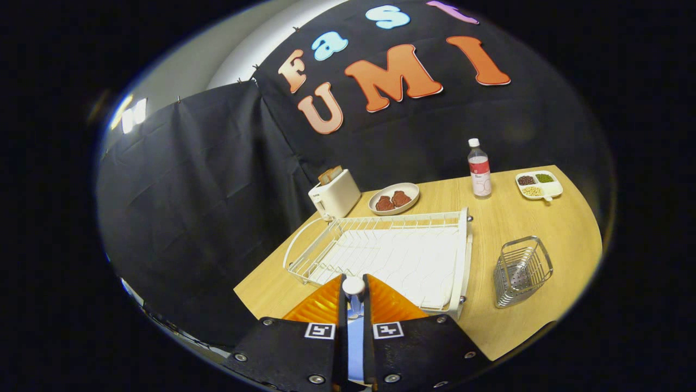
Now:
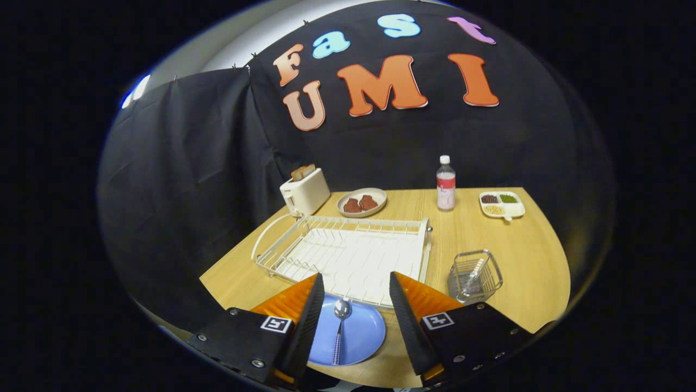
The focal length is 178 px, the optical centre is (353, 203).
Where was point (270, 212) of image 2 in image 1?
[303, 219]
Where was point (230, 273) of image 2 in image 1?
[263, 283]
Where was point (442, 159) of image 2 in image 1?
[471, 142]
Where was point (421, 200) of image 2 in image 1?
[455, 189]
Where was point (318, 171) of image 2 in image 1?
[345, 172]
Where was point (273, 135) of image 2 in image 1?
[295, 143]
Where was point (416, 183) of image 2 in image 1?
[446, 173]
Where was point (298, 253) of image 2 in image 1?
[331, 258]
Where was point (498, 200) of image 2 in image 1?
[535, 181]
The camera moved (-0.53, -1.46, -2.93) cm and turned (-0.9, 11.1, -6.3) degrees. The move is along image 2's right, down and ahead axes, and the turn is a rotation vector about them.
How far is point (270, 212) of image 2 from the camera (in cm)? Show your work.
Same point in image 1: (303, 219)
Lens distortion: small
Corrected for the turn = (303, 219) rotated by (0.9, -11.1, 6.3) degrees = (262, 209)
Disparity in x = 262 - 270 = -8 px, too small to triangulate
Depth by eye ≈ 101.0 cm
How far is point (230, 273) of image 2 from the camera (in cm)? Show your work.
Same point in image 1: (263, 283)
Lens distortion: too large to triangulate
Depth by eye ≈ 45.0 cm
